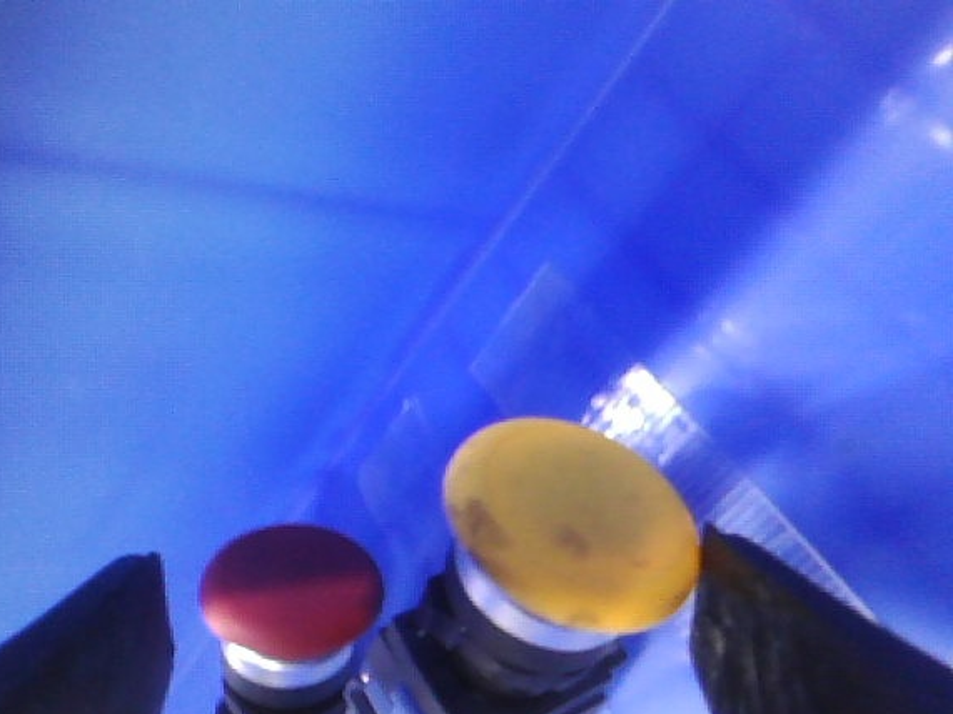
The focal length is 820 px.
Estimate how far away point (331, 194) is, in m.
0.143
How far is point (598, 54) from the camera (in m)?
0.149
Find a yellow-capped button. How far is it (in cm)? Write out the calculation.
Pixel: (579, 529)
Endpoints: (480, 431), (666, 616)
Size in pixels = √((666 − 480)² + (616 − 431)²) = 262 px
Physical size ≈ 3.9 cm
Depth = focal length × physical size ÷ size in pixels = 820 × 3.9 ÷ 262 = 12.2 cm
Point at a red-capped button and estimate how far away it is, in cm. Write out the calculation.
Pixel: (291, 593)
Endpoints: (201, 592), (383, 592)
Size in pixels = 383 − 201 = 182 px
Physical size ≈ 3.8 cm
Depth = focal length × physical size ÷ size in pixels = 820 × 3.8 ÷ 182 = 17.1 cm
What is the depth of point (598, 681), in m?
0.141
